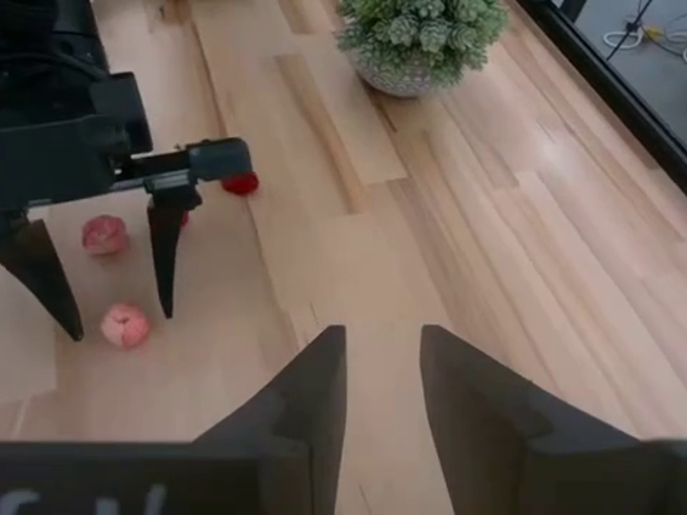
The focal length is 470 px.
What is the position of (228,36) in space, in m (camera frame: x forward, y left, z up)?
(0.461, 0.114, 0.219)

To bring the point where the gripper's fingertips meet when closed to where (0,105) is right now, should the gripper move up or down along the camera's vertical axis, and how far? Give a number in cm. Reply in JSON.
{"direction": "up", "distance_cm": 8.3}

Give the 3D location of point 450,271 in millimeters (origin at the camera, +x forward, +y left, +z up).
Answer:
(350, -80, -10)

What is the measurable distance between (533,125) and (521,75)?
3.03 inches

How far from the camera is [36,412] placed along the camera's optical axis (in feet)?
0.866

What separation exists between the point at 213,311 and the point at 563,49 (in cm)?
48.0

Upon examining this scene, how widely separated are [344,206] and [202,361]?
0.158 meters

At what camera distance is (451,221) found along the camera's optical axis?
1.232ft

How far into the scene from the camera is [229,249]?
336 millimetres

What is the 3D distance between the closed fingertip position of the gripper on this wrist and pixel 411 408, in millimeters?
201

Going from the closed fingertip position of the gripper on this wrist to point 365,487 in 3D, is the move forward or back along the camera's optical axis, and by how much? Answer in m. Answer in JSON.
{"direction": "forward", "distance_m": 0.156}

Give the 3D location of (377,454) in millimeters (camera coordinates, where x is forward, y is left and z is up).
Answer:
(275, -20, -117)

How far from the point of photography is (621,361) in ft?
1.078

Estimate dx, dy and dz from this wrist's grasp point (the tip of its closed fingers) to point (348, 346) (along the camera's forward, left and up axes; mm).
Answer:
(199, 8, -40)

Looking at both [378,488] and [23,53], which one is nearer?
[23,53]

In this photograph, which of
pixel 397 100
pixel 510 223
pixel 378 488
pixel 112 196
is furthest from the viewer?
pixel 397 100

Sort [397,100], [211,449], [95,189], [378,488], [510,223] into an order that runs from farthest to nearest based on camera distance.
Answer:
[397,100] > [510,223] > [378,488] > [95,189] > [211,449]

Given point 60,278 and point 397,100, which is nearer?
point 60,278

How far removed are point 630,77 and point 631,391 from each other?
7.105 ft

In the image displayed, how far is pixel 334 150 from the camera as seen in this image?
0.399 meters

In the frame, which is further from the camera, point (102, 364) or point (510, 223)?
point (510, 223)

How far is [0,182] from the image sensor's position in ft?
0.611

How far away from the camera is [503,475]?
6.5 cm

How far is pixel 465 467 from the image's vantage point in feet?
0.257

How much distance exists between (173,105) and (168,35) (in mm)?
99

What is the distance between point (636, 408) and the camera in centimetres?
31.1

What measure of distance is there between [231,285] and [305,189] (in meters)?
0.102
